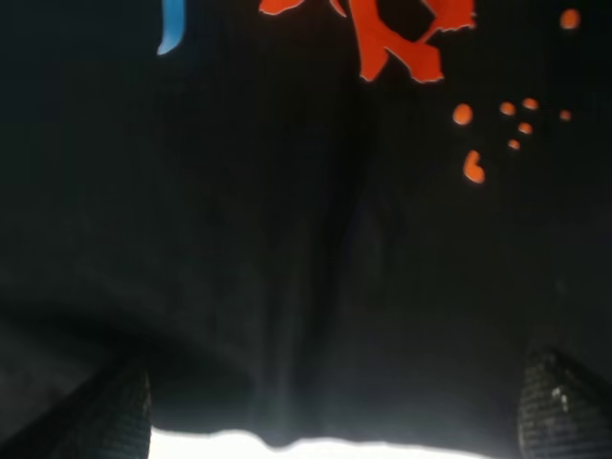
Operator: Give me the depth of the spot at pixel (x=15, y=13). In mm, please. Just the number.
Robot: 160
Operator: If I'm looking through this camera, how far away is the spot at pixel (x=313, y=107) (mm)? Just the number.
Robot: 170
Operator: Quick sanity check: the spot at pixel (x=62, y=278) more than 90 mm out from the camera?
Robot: Yes.
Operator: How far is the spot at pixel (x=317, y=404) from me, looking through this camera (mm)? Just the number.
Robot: 192
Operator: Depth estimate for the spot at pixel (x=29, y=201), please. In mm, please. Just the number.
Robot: 170
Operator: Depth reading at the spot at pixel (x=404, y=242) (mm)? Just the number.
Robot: 180
